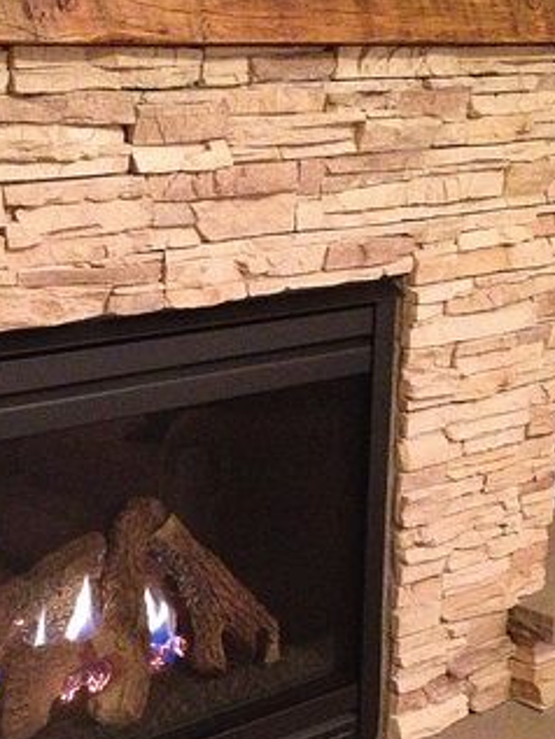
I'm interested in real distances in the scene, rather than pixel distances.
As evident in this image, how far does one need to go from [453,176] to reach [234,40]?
0.49 metres

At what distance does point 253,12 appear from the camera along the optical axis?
1724 mm

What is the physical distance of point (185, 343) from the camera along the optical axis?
5.99 ft

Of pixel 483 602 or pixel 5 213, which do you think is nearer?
pixel 5 213

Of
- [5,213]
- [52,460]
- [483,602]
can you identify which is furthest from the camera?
[483,602]

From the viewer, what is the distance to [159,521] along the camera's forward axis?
204cm

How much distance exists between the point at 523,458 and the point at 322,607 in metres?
0.41

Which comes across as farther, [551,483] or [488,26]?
[551,483]

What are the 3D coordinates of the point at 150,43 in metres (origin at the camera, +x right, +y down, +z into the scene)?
(-0.14, -0.36, 1.64)

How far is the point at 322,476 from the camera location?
2.14m

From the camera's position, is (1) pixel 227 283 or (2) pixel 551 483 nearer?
(1) pixel 227 283

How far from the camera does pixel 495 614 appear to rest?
231cm

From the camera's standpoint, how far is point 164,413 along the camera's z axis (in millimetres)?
1992

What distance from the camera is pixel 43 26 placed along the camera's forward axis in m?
1.54

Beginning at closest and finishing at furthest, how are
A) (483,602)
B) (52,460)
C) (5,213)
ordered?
(5,213) < (52,460) < (483,602)

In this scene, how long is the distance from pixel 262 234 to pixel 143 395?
10.1 inches

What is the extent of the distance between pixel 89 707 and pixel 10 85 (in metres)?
0.87

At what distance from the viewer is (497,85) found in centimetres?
211

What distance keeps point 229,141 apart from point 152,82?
0.14 metres

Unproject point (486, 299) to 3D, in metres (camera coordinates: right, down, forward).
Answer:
(0.31, -0.10, 2.19)

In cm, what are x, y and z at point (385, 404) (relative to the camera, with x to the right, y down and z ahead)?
(16, 5, 211)

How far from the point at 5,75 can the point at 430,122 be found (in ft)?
2.24

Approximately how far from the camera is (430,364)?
2125 millimetres
